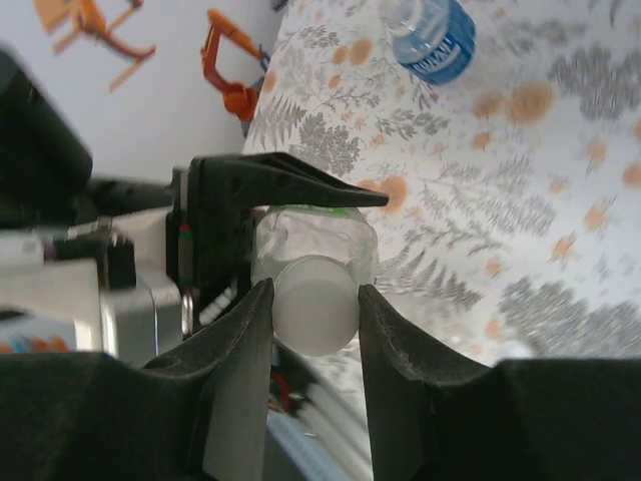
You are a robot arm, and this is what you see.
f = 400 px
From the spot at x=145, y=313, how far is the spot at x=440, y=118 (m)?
~0.405 meters
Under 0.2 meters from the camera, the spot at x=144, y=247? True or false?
true
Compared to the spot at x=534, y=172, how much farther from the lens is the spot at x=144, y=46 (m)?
~0.274 meters
